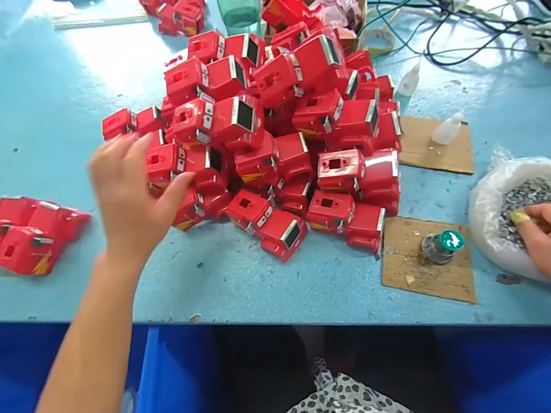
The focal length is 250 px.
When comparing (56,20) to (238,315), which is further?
(56,20)

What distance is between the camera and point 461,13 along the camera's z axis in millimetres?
670

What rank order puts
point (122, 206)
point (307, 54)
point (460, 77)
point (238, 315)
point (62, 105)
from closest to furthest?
point (122, 206)
point (307, 54)
point (238, 315)
point (460, 77)
point (62, 105)

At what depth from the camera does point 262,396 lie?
61.3cm

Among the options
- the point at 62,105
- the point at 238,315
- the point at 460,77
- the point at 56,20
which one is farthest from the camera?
the point at 56,20

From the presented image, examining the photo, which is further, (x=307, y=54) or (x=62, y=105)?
(x=62, y=105)

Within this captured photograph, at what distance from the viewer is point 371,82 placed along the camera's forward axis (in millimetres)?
447

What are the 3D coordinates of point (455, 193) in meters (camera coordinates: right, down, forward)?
(0.322, -0.024, 0.454)

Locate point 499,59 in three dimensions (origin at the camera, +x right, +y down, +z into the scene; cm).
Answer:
(53.9, -35.4, 60.9)

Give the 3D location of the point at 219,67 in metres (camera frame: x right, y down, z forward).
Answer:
(-0.085, -0.211, 0.384)

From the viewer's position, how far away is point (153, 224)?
1.037 ft

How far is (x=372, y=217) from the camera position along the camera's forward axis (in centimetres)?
39.0

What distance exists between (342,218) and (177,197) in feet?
0.770

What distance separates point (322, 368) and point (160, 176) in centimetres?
50.4

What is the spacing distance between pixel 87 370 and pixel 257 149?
0.325m

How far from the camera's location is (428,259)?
40.3cm

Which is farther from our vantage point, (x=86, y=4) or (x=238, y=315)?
(x=86, y=4)

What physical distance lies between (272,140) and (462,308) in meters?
0.376

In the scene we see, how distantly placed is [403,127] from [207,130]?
0.391 metres

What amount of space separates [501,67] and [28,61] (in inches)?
51.25

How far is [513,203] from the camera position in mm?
411

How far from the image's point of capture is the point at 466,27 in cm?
67.6

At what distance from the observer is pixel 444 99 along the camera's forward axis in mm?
555
